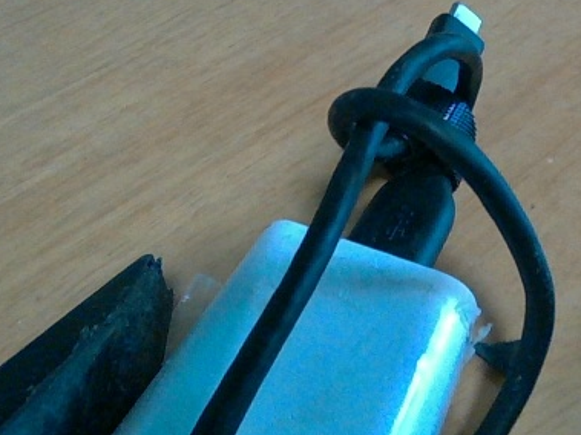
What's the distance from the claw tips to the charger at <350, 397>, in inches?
Something like 1.0 in.

